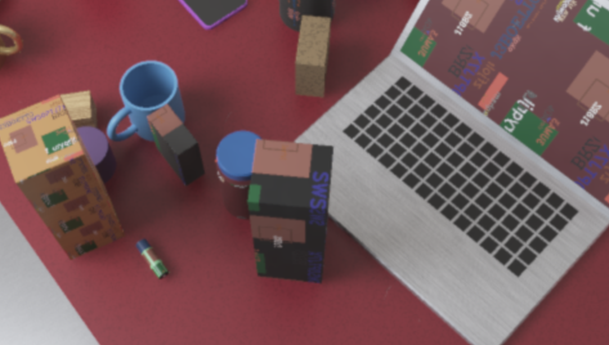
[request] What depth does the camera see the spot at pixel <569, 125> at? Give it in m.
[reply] ~0.964 m
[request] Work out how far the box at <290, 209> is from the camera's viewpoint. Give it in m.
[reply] ~0.762 m
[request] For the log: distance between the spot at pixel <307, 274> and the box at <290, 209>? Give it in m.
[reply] ~0.181 m
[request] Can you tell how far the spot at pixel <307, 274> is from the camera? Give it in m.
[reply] ~0.924 m
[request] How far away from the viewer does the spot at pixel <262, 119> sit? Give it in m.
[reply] ~1.039 m
